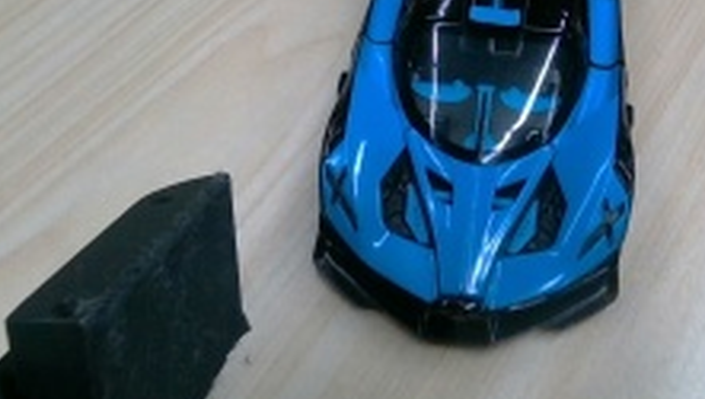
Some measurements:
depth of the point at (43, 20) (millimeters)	209
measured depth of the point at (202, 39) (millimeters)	200
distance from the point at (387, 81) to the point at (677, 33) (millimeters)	94
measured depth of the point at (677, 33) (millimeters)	188
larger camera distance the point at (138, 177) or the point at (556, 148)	point at (138, 177)
